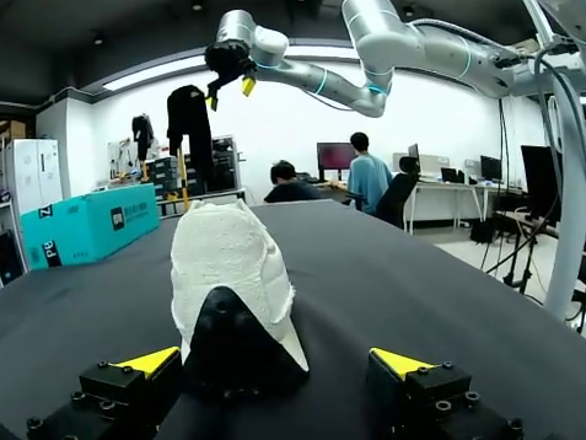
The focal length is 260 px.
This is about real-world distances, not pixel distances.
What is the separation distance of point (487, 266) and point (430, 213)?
156.9 cm

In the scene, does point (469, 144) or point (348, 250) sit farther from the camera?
point (469, 144)

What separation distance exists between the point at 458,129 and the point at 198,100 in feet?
12.459

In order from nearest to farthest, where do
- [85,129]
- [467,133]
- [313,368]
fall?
[313,368]
[85,129]
[467,133]

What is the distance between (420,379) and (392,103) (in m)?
3.938

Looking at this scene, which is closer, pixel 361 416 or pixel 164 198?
pixel 361 416

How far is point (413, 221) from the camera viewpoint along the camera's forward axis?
3.594m

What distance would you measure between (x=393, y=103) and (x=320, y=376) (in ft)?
12.829

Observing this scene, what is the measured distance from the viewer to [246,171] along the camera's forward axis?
3.300 meters

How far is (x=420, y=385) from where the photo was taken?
0.200ft

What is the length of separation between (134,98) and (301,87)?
11.428ft

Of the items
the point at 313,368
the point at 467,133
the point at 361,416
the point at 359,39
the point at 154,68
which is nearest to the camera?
the point at 361,416

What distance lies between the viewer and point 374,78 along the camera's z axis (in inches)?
27.15

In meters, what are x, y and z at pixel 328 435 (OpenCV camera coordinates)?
(0.022, 0.116, 0.104)

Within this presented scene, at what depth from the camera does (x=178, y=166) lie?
2711 millimetres

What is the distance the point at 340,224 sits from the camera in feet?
2.096

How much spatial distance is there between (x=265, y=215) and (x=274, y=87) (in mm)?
2914

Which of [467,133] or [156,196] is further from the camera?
[467,133]

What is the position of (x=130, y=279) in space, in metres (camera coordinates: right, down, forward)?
(-0.258, 0.088, 0.347)

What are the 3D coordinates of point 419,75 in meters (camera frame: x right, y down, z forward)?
(1.970, -2.304, 3.244)

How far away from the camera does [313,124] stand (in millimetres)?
3280

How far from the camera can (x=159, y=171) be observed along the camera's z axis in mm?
2748

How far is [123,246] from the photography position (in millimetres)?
570
